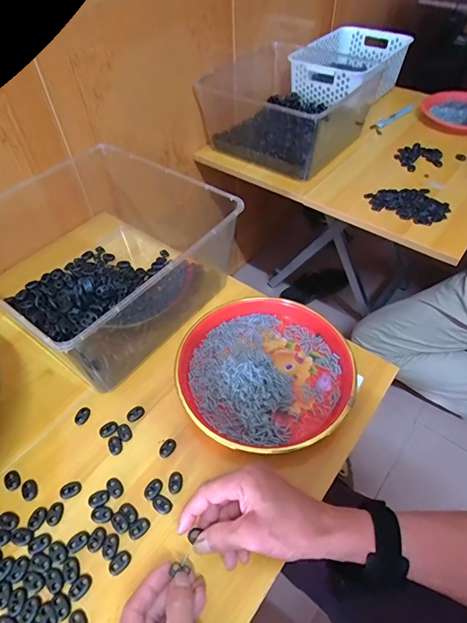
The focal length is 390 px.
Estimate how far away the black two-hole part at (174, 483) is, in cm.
43.5
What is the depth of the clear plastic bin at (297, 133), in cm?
78.4
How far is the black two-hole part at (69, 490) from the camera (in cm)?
43.3
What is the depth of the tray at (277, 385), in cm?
51.3
